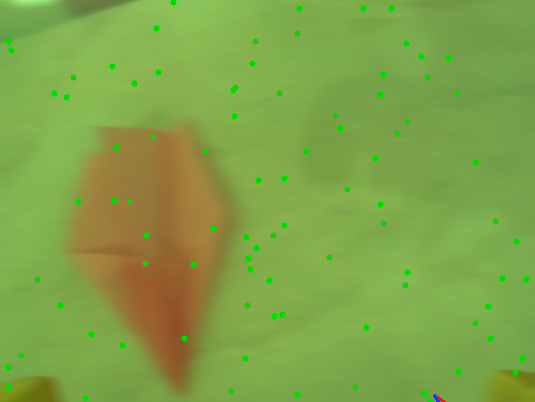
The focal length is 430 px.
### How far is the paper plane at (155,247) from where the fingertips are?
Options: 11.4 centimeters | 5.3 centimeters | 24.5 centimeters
24.5 centimeters

